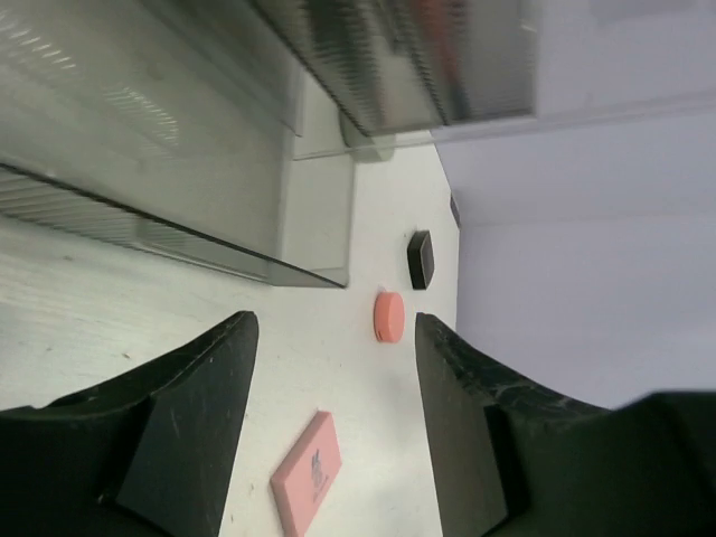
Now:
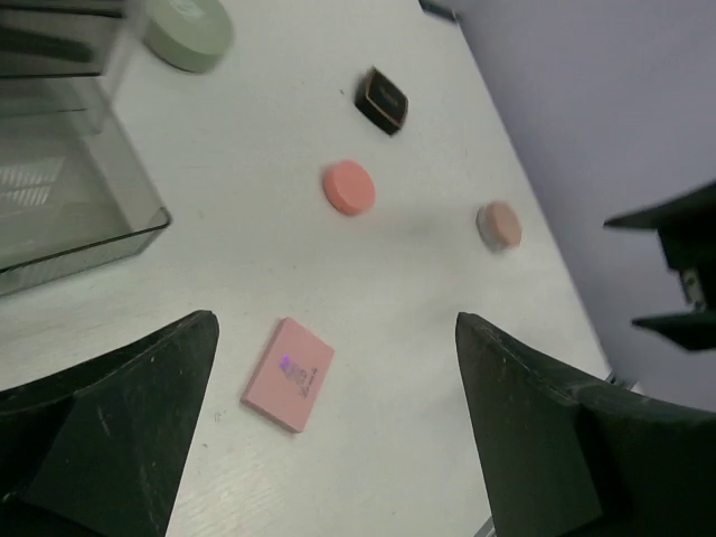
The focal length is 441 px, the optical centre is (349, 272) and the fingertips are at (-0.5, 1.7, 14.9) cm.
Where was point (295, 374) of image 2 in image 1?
[316, 474]
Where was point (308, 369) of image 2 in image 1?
[324, 474]
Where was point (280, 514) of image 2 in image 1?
out of view
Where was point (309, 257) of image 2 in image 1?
[350, 362]
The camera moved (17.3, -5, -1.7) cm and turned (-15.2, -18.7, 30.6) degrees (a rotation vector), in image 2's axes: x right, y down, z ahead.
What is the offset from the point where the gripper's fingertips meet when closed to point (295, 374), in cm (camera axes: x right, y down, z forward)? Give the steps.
In image 1: (316, 474)
Lens distortion: small
Corrected for the turn = (316, 474) rotated by (15.2, 18.7, -30.6) degrees = (530, 309)
Parallax in x = 530 - 295 = 235 px
Pixels from centre = 530 - 349 = 181 px
Depth = (focal length * move right - pixels from centre * move ahead) / parallax = (441 * 17.3 - 181 * (-1.7)) / 235 = (7629.3 - (-307.7)) / 235 = 7937 / 235 = 33.8 cm
Right of the camera = (x - centre x) * depth / focal length = (295 - 349) * 33.8 / 441 = -4.1 cm
Down from the camera = (y - centre y) * depth / focal length = (374 - 272) * 33.8 / 441 = 7.8 cm
Offset = (right, down, depth) - fingertips = (-4.1, 7.8, 33.8) - (-0.5, 1.7, 14.9) = (-3.6, 6.1, 18.9) cm
Would closing now pinch that exact spot? no
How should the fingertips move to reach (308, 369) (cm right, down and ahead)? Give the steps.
In image 1: (324, 474)
Lens distortion: small
Corrected for the turn = (324, 474) rotated by (15.2, 18.7, -30.6) degrees = (538, 305)
Parallax in x = 538 - 308 = 230 px
Pixels from centre = 538 - 349 = 189 px
Depth = (focal length * move right - pixels from centre * move ahead) / parallax = (441 * 17.3 - 189 * (-1.7)) / 230 = (7629.3 - (-321.3)) / 230 = 7950.6 / 230 = 34.6 cm
Right of the camera = (x - centre x) * depth / focal length = (308 - 349) * 34.6 / 441 = -3.2 cm
Down from the camera = (y - centre y) * depth / focal length = (369 - 272) * 34.6 / 441 = 7.6 cm
Offset = (right, down, depth) - fingertips = (-3.2, 7.6, 34.6) - (-0.5, 1.7, 14.9) = (-2.7, 5.9, 19.7) cm
Would closing now pinch that exact spot? no
